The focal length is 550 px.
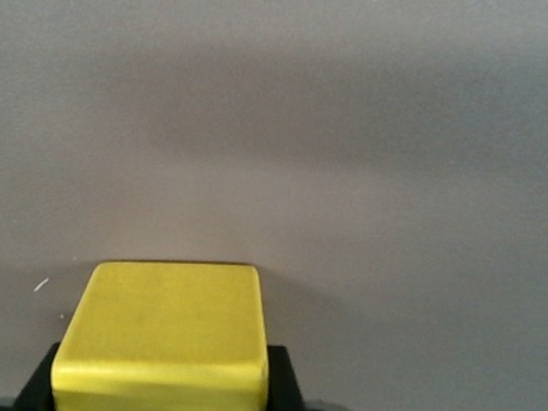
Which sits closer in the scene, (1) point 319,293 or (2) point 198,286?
(2) point 198,286

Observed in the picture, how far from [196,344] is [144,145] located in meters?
0.058

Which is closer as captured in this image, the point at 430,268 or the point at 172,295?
the point at 172,295

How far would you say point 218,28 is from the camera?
5.55 inches

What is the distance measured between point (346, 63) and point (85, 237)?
9.1 cm

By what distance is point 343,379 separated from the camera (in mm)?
187

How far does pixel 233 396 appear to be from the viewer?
12.4 cm

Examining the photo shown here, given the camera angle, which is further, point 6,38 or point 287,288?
point 287,288

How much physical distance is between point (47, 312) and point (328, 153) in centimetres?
10.2

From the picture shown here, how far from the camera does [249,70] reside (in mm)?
146

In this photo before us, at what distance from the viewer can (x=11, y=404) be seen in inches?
4.67

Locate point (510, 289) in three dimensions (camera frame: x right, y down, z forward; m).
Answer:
(0.072, 0.026, 0.178)

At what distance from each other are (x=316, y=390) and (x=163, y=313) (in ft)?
0.237

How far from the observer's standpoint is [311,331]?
0.179 metres

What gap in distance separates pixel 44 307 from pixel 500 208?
0.470 ft

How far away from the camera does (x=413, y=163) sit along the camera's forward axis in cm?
16.0

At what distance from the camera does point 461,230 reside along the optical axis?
0.554 feet

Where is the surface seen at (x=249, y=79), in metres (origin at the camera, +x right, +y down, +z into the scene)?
(-0.007, -0.034, 0.147)

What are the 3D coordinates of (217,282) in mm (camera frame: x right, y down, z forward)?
(-17, 22, 156)

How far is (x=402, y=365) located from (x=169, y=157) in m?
0.102

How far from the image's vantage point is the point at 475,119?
0.156 meters
